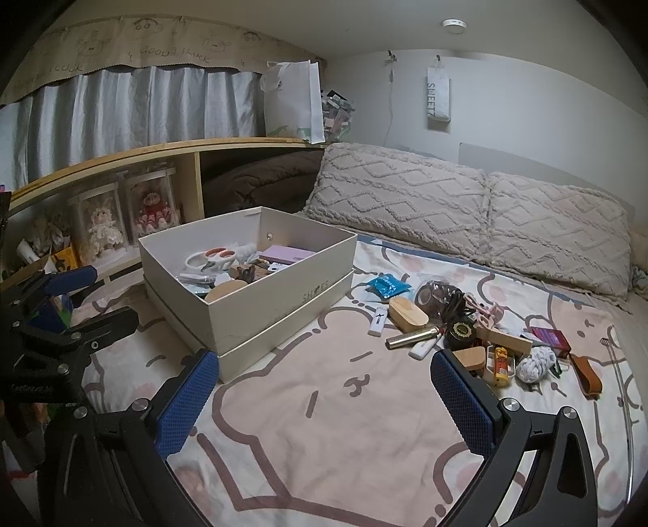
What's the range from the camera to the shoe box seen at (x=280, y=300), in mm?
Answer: 314
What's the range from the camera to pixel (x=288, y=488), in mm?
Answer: 161
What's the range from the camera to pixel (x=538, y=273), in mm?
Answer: 567
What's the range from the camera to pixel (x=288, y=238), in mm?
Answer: 547
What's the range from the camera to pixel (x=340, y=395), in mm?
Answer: 266
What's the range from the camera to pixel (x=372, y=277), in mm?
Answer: 546
